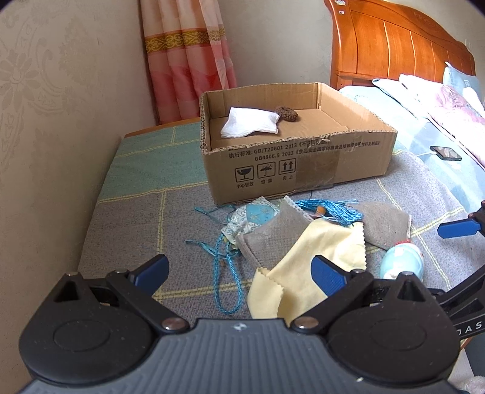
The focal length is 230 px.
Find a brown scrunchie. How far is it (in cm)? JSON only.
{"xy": [286, 112], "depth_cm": 38.1}
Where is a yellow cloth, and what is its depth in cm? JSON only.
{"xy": [289, 270], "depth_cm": 18.1}
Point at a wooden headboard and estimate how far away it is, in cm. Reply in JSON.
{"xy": [394, 45], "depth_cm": 84.7}
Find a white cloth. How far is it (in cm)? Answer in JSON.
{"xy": [250, 123], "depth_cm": 36.1}
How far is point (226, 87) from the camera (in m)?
0.809
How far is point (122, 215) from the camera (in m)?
0.269
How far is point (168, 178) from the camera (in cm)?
31.6
